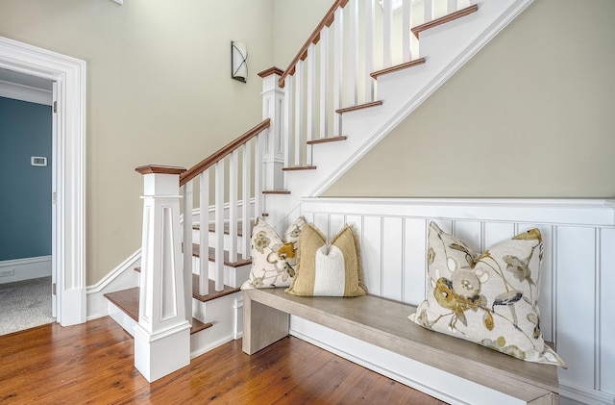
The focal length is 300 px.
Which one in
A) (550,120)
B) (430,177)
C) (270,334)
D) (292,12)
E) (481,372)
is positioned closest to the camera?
(481,372)

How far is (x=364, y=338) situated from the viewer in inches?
52.7

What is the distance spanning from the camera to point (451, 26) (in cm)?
151

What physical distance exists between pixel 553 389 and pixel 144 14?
3.56 metres

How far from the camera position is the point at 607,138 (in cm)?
116

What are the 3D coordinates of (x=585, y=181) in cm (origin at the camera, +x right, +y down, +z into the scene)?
(110, -8, 120)

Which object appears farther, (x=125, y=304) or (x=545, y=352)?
(x=125, y=304)

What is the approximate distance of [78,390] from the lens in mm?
1516

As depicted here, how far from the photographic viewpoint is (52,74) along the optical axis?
2.17 metres

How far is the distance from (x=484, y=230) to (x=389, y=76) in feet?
3.15

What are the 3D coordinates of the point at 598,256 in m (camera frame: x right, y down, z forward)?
(1.11, 0.20, 1.15)

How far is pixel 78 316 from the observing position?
2.24 metres

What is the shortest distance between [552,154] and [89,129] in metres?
2.91

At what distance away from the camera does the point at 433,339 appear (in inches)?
47.9

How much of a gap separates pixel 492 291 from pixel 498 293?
0.02 m

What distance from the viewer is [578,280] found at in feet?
3.90

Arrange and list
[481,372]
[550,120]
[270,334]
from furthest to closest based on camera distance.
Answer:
[270,334] → [550,120] → [481,372]

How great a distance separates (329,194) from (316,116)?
1.48 meters

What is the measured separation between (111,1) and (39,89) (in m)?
1.25

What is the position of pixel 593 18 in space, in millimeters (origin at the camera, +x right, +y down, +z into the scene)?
(1126, -723, 1191)

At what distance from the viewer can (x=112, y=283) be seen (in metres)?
2.46

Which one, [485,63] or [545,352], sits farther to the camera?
[485,63]

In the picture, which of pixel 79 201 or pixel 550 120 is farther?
pixel 79 201
